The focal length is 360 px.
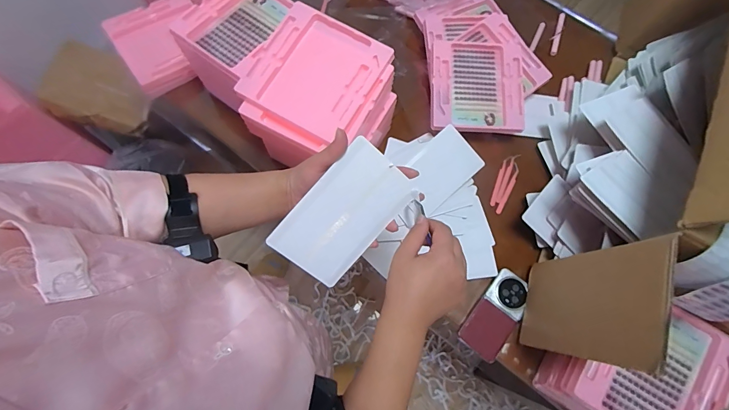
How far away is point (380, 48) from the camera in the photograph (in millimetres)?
592

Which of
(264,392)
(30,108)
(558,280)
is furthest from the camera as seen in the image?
(30,108)

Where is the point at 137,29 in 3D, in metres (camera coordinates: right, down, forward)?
(-0.516, -0.399, 0.819)

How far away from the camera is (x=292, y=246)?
45.6cm

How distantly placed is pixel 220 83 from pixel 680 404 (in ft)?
3.342

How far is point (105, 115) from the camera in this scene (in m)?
1.172

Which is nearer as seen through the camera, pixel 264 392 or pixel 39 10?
pixel 264 392

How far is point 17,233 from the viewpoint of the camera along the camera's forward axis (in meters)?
0.257

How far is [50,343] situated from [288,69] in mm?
491

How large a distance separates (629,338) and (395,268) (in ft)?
0.921

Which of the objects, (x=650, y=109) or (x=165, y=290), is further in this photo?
(x=650, y=109)

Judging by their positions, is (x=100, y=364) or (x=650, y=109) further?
(x=650, y=109)

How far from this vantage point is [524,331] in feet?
2.157

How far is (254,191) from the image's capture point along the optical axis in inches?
18.22

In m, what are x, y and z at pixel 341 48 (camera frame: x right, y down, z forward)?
(-0.038, -0.260, 0.599)

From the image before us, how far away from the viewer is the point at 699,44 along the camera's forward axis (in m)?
0.671

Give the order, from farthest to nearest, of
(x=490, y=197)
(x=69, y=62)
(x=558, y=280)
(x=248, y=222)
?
(x=69, y=62), (x=490, y=197), (x=558, y=280), (x=248, y=222)

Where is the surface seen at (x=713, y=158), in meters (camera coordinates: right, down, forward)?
(0.398, -0.053, 0.410)

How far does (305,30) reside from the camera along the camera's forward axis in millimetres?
607

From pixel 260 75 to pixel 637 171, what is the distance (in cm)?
62.3

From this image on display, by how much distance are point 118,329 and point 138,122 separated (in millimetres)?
1170

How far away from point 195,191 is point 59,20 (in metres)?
1.413

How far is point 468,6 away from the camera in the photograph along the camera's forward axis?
87.5cm
